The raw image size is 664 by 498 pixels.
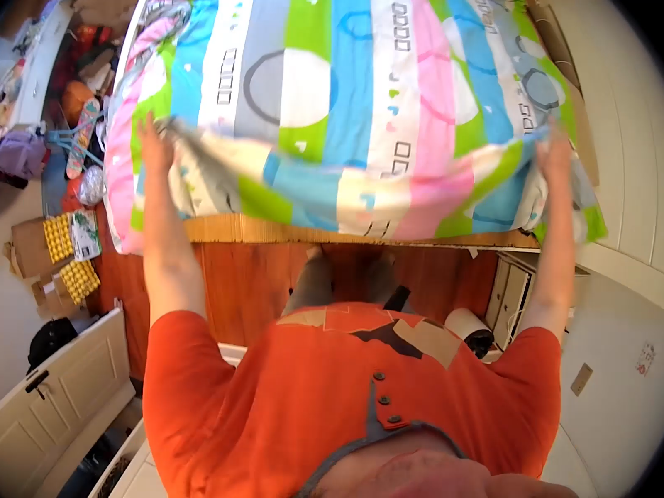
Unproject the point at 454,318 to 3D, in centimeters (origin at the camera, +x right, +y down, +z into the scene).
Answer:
(67.3, 37.0, 124.4)

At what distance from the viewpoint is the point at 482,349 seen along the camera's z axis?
1092 millimetres

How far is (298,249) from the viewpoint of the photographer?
4.004 ft

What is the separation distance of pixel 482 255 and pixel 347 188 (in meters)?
1.101

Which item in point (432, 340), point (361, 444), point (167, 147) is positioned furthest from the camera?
point (167, 147)

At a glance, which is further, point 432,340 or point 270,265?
point 270,265

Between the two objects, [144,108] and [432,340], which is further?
[144,108]

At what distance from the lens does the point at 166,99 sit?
671 millimetres

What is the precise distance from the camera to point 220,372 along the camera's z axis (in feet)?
0.691

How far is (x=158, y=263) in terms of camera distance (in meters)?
0.269

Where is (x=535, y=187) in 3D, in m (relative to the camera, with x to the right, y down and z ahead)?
(0.616, -0.189, 0.572)

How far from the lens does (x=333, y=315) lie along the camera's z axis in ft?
1.069

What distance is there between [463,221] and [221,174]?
2.437 feet

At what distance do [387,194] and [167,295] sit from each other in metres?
0.445

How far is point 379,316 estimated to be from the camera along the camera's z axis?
33.1 cm

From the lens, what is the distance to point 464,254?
4.004 ft

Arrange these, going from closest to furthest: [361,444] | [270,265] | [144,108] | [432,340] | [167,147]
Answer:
1. [361,444]
2. [432,340]
3. [167,147]
4. [144,108]
5. [270,265]

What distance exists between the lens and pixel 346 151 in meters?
0.732

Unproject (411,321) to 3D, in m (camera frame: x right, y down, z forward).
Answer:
(0.107, 0.095, 0.316)

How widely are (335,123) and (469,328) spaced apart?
1172mm

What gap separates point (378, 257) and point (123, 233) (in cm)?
113.4

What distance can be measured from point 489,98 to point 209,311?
1.712 meters

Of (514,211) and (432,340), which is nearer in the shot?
(432,340)
